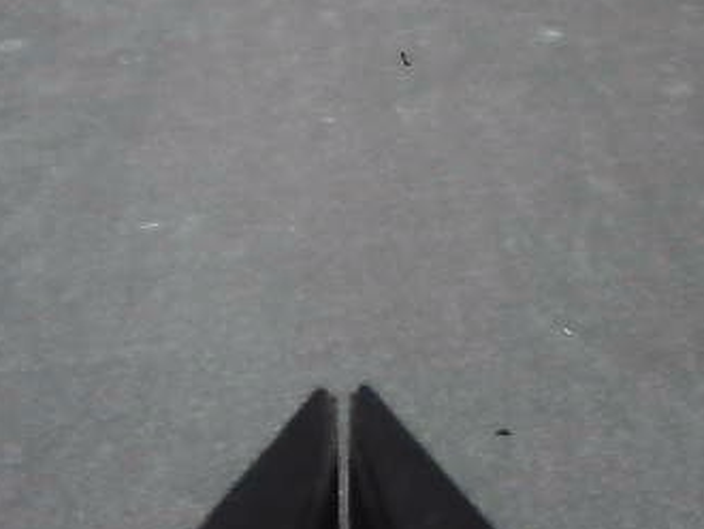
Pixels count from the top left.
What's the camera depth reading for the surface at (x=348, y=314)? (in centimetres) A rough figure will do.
32 centimetres
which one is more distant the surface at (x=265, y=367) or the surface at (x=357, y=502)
the surface at (x=265, y=367)
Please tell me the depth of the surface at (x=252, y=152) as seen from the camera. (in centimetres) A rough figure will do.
41 centimetres
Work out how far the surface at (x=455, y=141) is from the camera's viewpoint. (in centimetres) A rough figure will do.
41 centimetres
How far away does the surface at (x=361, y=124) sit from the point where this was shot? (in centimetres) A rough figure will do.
42 centimetres
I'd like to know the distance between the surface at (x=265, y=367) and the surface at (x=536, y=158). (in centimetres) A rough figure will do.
15 centimetres
